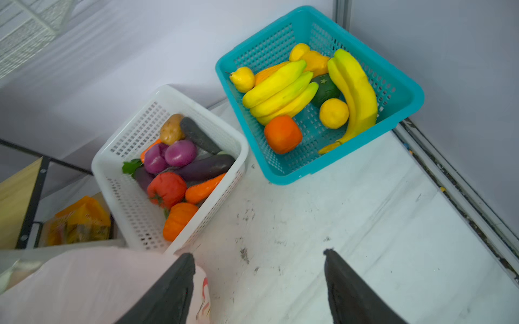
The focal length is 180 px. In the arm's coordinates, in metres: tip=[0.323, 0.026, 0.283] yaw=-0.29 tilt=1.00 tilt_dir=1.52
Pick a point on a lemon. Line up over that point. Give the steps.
Lemon: pixel (334, 114)
Going straight down, the gripper lands at: (307, 261)
Error right in the image ≈ 0.089 m
Error up in the image ≈ 0.234 m
Image right, in the arm's axes = (cos(yaw), sin(yaw)) = (cos(-0.29), sin(-0.29)) = (0.958, -0.286)
Image up, in the arm's axes = (-sin(yaw), cos(yaw)) = (0.286, 0.958)
Move = error right × image right + error up × image up = 0.089 × (0.958, -0.286) + 0.234 × (0.286, 0.958) = (0.152, 0.199) m
New position = tip + move = (0.323, 0.026) + (0.152, 0.199) = (0.475, 0.225) m
Distance to move = √(0.152² + 0.199²) = 0.250 m
Already lined up (within 0.02 m)? 0.250 ≥ 0.02, so no
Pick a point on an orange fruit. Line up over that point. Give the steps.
Orange fruit: pixel (283, 135)
Going straight down, the gripper lands at: (307, 261)
Error right in the image ≈ -0.010 m
Error up in the image ≈ 0.202 m
Image right, in the arm's axes = (cos(yaw), sin(yaw)) = (cos(-0.29), sin(-0.29)) = (0.958, -0.286)
Image up, in the arm's axes = (-sin(yaw), cos(yaw)) = (0.286, 0.958)
Move = error right × image right + error up × image up = -0.010 × (0.958, -0.286) + 0.202 × (0.286, 0.958) = (0.048, 0.196) m
New position = tip + move = (0.323, 0.026) + (0.048, 0.196) = (0.371, 0.222) m
Distance to move = √(0.048² + 0.196²) = 0.202 m
Already lined up (within 0.02 m)? 0.202 ≥ 0.02, so no
